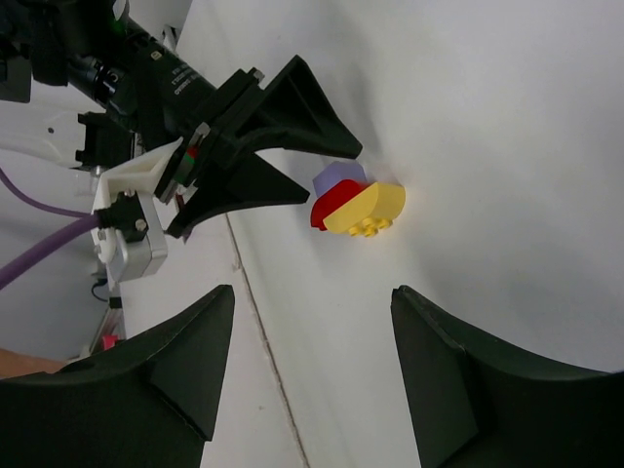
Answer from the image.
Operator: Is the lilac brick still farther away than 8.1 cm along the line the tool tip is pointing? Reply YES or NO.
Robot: YES.
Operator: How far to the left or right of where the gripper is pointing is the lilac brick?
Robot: 2.0 cm to the right.
